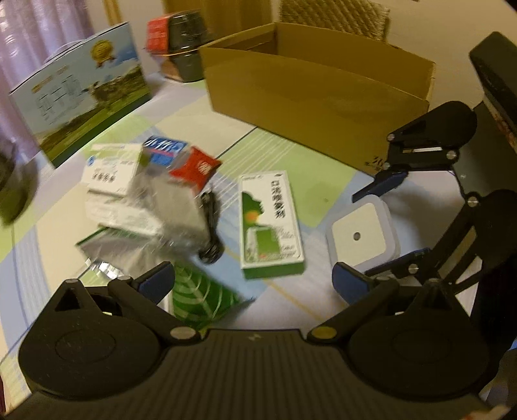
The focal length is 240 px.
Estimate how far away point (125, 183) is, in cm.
27.0
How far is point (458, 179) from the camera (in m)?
0.12
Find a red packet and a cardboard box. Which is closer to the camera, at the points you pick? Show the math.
Red packet: pixel (200, 166), depth ≈ 29.7 cm
Cardboard box: pixel (329, 91), depth ≈ 23.8 cm
Depths: 23.8 < 29.7
Closer: cardboard box
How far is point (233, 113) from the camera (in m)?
0.38
